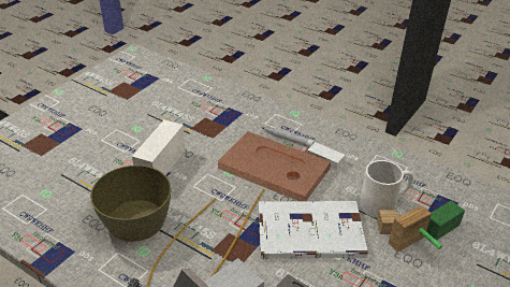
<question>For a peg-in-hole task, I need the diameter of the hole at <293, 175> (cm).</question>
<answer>Approximately 2.9 cm.</answer>
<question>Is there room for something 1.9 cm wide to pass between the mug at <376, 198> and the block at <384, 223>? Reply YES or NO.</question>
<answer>NO.</answer>
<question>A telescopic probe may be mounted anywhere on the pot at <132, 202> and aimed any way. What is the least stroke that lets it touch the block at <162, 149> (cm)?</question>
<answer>Approximately 2.3 cm.</answer>
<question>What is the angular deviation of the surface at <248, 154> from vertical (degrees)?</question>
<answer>Approximately 90 deg.</answer>
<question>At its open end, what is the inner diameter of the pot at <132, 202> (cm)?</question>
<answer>Approximately 14.8 cm.</answer>
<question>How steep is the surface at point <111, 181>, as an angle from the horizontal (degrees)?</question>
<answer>Approximately 80 deg.</answer>
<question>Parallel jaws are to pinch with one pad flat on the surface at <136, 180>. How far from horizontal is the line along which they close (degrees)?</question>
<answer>Approximately 13 deg.</answer>
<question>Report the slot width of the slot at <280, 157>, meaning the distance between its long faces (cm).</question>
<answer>Approximately 3.5 cm.</answer>
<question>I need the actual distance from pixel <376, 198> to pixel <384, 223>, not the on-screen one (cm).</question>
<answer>Approximately 5.4 cm.</answer>
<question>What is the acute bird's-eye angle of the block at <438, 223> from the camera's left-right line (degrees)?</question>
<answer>Approximately 36 deg.</answer>
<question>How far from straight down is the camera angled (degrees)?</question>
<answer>Approximately 51 deg.</answer>
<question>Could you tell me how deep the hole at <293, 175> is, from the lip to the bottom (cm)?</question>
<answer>Approximately 1.5 cm.</answer>
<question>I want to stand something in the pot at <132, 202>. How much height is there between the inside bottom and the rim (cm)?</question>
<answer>Approximately 7.8 cm.</answer>
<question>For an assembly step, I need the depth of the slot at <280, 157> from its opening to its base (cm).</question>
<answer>Approximately 0.5 cm.</answer>
